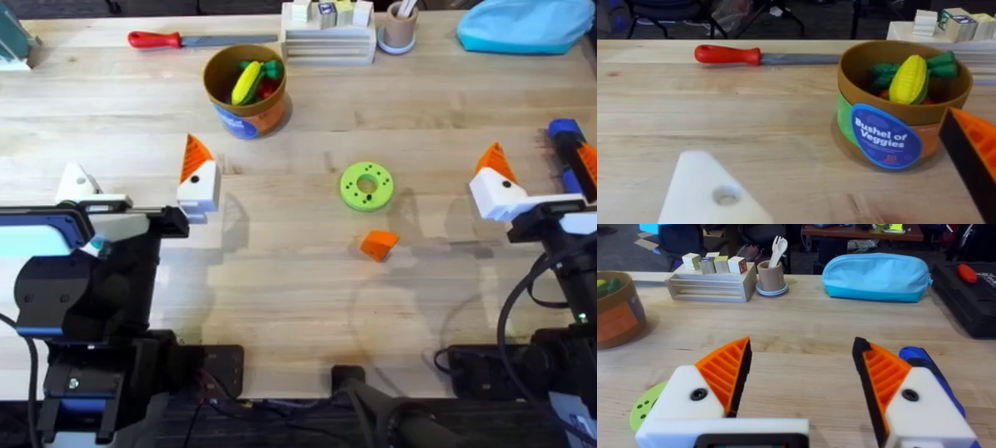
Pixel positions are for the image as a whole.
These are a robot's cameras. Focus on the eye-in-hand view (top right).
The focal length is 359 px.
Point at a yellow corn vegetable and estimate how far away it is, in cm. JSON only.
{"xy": [909, 77], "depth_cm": 36.4}
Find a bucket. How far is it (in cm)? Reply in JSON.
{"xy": [892, 133], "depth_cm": 35.6}
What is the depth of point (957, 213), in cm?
35.2
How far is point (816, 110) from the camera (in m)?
0.488
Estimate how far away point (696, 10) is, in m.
1.974
